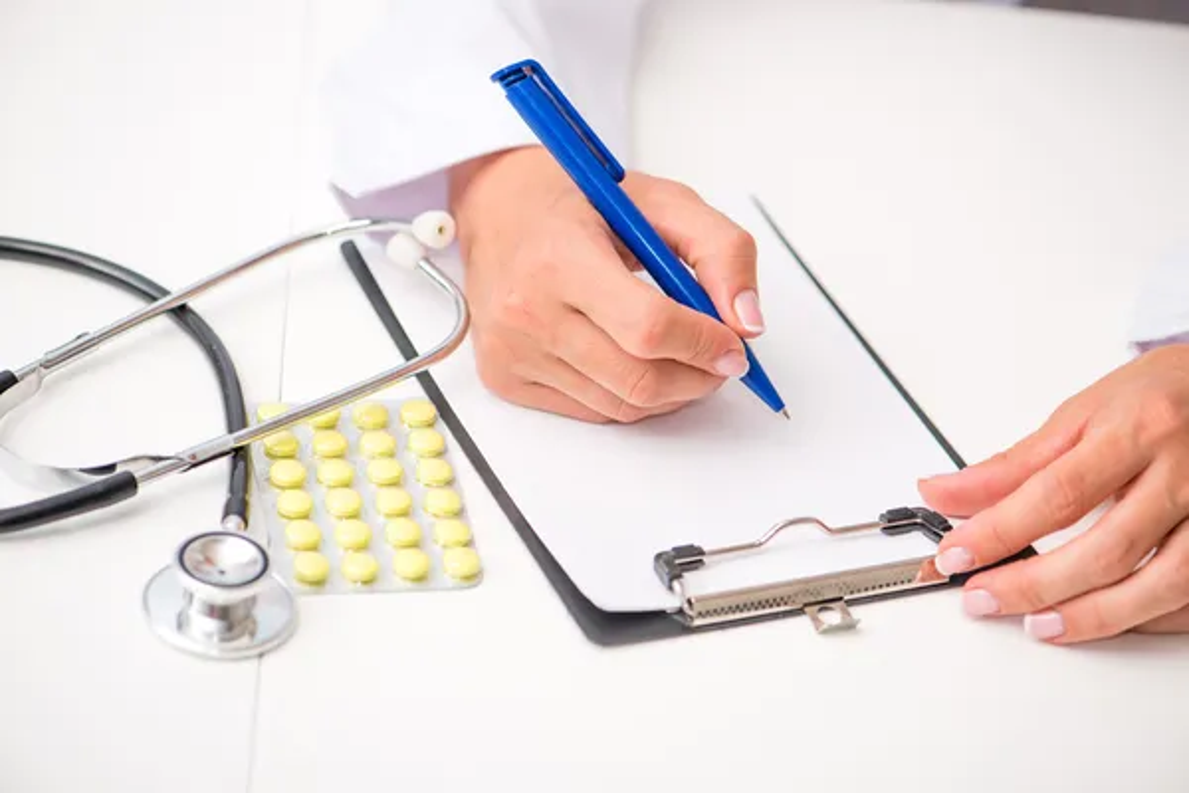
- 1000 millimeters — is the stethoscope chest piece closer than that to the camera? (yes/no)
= Yes.
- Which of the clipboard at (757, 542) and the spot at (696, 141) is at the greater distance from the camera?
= spot at (696, 141)
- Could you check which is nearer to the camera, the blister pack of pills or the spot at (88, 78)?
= blister pack of pills
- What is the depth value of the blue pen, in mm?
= 724
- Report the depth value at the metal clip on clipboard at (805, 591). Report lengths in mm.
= 680
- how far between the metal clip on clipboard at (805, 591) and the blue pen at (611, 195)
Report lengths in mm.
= 152
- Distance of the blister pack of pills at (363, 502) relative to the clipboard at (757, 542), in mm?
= 129
